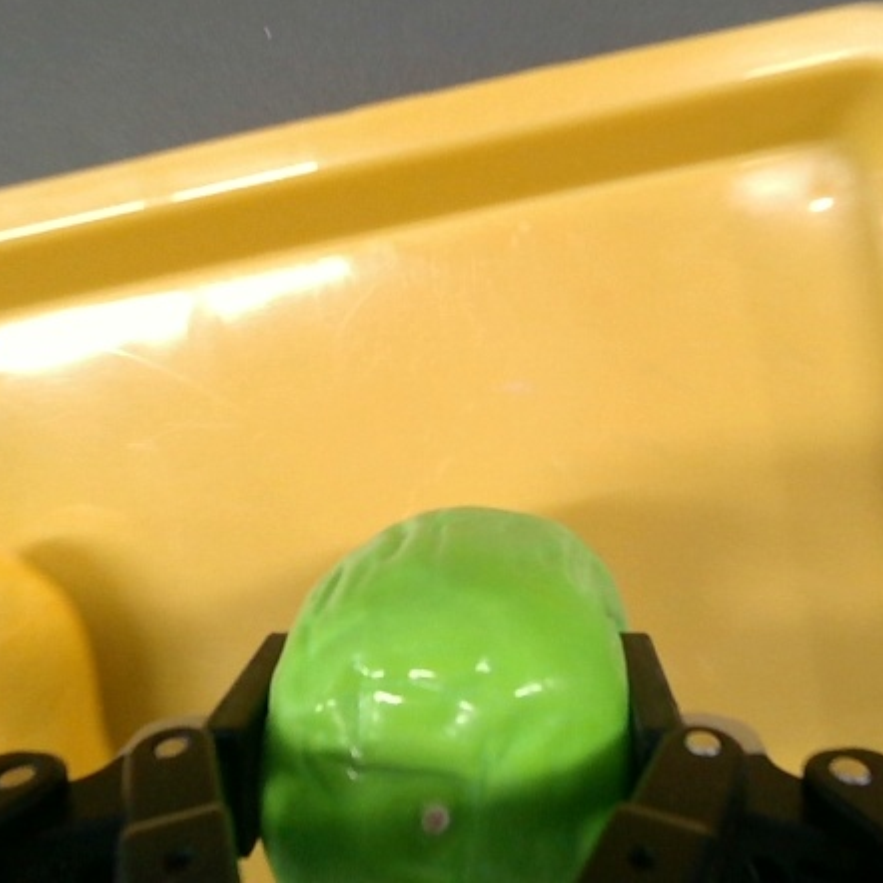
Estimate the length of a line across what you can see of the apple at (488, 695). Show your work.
Actual span ≈ 6.1 cm
Edge pixels: (268, 695), (628, 695)
Span in the image = 628 - 268 = 360 px
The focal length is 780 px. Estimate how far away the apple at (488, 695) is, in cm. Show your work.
Depth = focal length · actual span / span in the image = 780 · 6.1 / 360 = 13.2 cm
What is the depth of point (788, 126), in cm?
21.2
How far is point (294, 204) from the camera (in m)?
0.207
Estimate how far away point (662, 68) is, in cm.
19.4
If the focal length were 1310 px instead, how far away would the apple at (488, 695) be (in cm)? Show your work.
Depth = focal length · actual span / span in the image = 1310 · 6.1 / 360 = 22.2 cm
